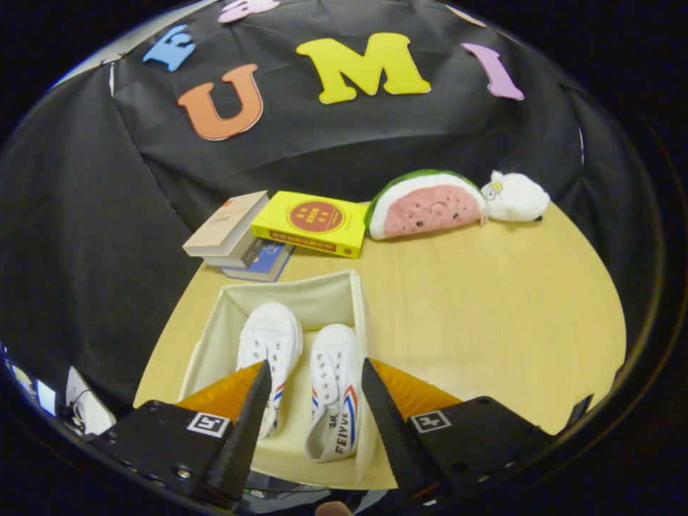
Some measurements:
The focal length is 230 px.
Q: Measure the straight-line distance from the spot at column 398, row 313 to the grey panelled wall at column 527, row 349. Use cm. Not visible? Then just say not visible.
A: not visible
Q: Compute the depth of the watermelon-slice plush in camera coordinates. Use cm. Not visible? Then just say not visible.
A: Maybe 47.3 cm.
Q: Distance of the pale wooden table at column 500, row 302 from the lens? Use cm. Not visible? Then just say not visible.
A: Close to 34.5 cm.
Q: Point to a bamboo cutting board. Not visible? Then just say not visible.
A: not visible
Q: Find the open box. Give the pixel, then the depth in cm. Not visible? Then just say not visible.
A: column 293, row 294, 28.2 cm
Q: What's farther from the viewpoint: the yellow book or the spot at column 256, row 349? Not visible? Then just say not visible.
A: It would be the yellow book.
Q: Which has the larger distance to the camera, the spot at column 175, row 220 or the spot at column 454, row 158?
A: The spot at column 175, row 220 is farther.
Q: How far does the spot at column 433, row 264 lie from the point of view of this shot? Use cm.
A: Its depth is about 45.9 cm.
